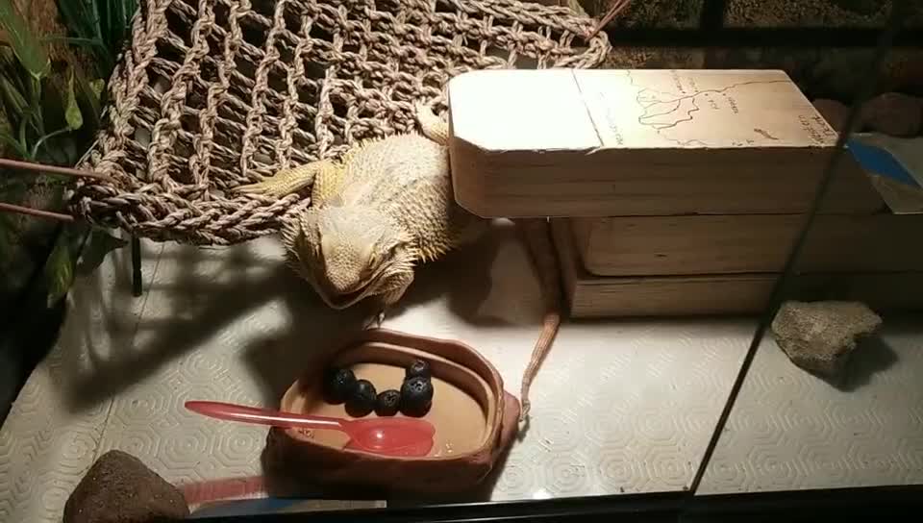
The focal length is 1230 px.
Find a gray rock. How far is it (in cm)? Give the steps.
Pixel: (822, 333)
Edges: (775, 338), (881, 323)
Size in pixels = √((881 - 775)² + (338 - 323)²) = 107 px
True size ≈ 5.8 cm
Depth = focal length · true size / size in pixels = 1230 · 5.8 / 107 = 66.7 cm
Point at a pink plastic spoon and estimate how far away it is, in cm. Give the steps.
Pixel: (353, 428)
Edges: (186, 405), (432, 441)
Size in pixels = √((432 - 186)² + (441 - 405)²) = 249 px
True size ≈ 14.1 cm
Depth = focal length · true size / size in pixels = 1230 · 14.1 / 249 = 69.7 cm
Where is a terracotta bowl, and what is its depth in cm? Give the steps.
Pixel: (451, 413)
Edges: (268, 436), (518, 402)
Size in pixels = √((518 - 268)² + (436 - 402)²) = 252 px
True size ≈ 14.6 cm
Depth = focal length · true size / size in pixels = 1230 · 14.6 / 252 = 71.3 cm
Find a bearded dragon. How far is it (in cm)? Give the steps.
Pixel: (393, 223)
Edges: (243, 186), (558, 289)
Size in pixels = √((558 - 243)² + (289 - 186)²) = 331 px
True size ≈ 20.9 cm
Depth = focal length · true size / size in pixels = 1230 · 20.9 / 331 = 77.7 cm
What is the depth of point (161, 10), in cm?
80.2
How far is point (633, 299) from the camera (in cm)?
79.3
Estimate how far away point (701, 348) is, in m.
0.774
